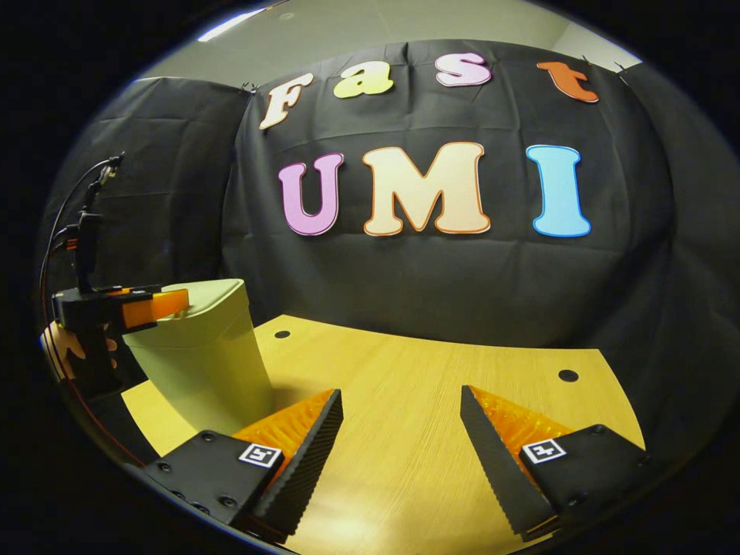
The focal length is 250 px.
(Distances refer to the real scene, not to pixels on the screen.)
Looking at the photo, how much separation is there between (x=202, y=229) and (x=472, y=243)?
1.030 meters

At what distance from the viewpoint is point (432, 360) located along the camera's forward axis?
612 millimetres

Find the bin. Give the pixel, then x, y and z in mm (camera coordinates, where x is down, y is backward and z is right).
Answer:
[206, 362], at (118, -266, -222)

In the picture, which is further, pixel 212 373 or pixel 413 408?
pixel 413 408

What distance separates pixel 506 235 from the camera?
0.584 m

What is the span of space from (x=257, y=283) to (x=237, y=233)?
0.889 ft

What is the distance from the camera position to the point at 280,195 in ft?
2.785

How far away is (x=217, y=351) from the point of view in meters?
0.283

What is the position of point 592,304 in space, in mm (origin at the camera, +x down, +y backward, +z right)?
(68, -508, 621)

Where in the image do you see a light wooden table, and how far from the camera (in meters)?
(418, 401), 0.454 meters

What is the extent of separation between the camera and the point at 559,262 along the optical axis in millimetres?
533

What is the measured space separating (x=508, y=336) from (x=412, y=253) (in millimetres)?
389

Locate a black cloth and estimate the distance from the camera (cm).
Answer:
(449, 277), 67.3 cm

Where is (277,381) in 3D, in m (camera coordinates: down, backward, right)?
(0.279, -0.546, -0.236)

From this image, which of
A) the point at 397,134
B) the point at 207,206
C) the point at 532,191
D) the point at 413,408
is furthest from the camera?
the point at 207,206

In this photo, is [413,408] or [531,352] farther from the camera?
[531,352]

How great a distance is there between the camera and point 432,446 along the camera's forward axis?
1.060ft

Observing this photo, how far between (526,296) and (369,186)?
1.862 ft

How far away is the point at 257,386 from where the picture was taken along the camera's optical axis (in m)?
0.389

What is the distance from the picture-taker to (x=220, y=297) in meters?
0.305
